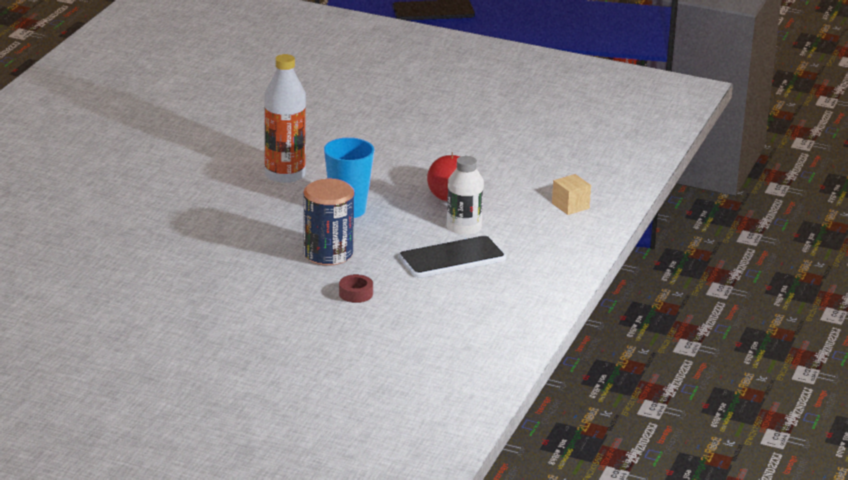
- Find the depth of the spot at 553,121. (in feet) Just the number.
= 12.8
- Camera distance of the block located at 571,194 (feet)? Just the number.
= 11.9
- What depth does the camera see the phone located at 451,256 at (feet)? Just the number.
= 11.5
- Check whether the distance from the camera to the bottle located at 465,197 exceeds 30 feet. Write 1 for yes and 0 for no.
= 0
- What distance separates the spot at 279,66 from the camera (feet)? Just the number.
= 11.9
